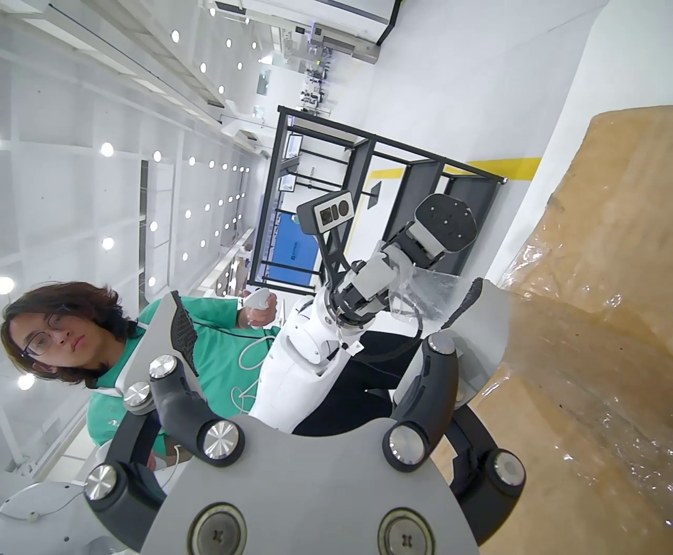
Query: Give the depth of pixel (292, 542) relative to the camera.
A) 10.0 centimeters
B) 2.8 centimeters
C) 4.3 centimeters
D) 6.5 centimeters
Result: C)
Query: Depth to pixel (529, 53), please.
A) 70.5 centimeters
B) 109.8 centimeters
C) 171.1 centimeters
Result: B)
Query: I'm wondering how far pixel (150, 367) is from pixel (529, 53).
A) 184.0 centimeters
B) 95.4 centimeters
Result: A)
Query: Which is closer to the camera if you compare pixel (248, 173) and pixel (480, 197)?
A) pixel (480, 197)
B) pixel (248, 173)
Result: A)
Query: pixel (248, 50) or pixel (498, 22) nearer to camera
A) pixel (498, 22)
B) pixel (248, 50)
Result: A)
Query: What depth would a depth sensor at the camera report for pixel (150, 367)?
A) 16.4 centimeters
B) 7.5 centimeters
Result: B)
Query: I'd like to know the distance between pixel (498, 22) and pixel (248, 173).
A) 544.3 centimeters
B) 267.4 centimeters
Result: A)
